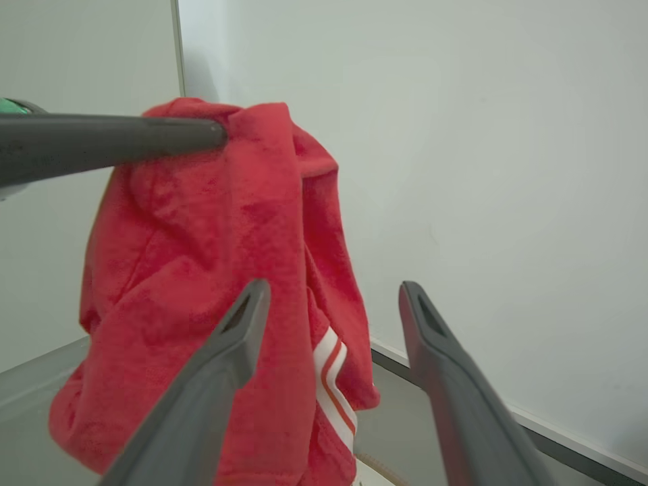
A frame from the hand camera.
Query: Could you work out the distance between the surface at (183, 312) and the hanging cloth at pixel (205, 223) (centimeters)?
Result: 3.5 cm
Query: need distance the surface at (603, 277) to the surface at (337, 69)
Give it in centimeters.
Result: 60.5 cm
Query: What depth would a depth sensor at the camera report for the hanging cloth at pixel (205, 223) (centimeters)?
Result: 13.0 cm
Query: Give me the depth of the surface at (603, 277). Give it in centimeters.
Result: 46.2 cm
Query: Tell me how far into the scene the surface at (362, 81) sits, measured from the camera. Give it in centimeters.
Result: 66.2 cm
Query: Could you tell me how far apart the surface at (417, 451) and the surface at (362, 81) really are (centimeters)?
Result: 72.6 cm
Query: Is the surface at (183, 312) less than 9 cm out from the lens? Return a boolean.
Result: False
